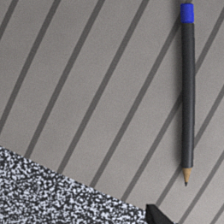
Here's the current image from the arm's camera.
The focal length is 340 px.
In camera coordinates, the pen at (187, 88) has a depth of 0.246m.
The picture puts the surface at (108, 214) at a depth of 0.279m.
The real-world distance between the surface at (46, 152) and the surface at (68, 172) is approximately 0.025m.
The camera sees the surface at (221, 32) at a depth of 0.247m.
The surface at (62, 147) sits 0.261m from the camera.
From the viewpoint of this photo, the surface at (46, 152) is 0.262m away.
